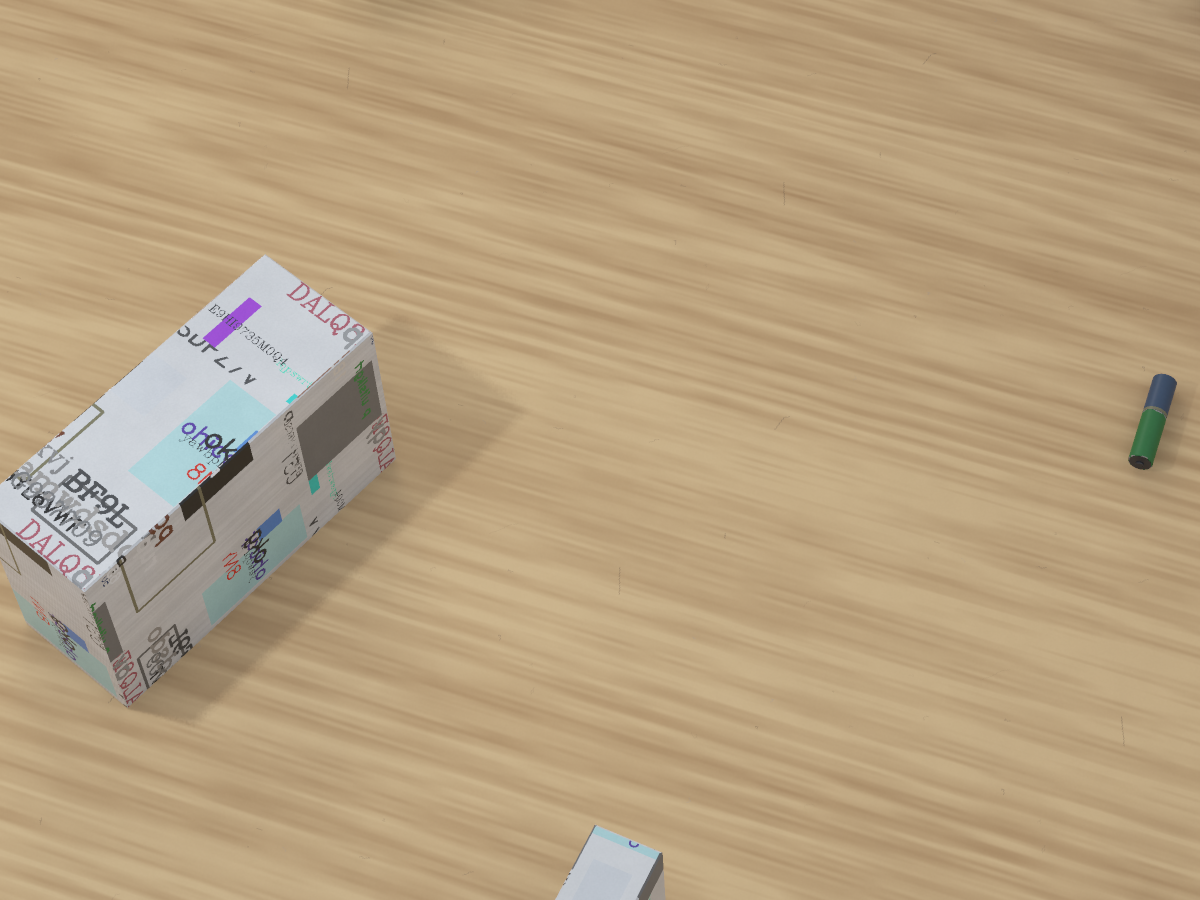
<question>From the battery at (x=1152, y=421), how far is the point at (x=174, y=863) in m? Round it.</question>
<answer>0.4 metres.</answer>
<question>Which of these two is further from the camera: the point at (x=277, y=40), the box at (x=194, y=478)?</question>
<answer>The point at (x=277, y=40).</answer>
<question>Can you measure the point at (x=246, y=495) to the point at (x=36, y=625) in m? Round it.</question>
<answer>0.1 metres.</answer>
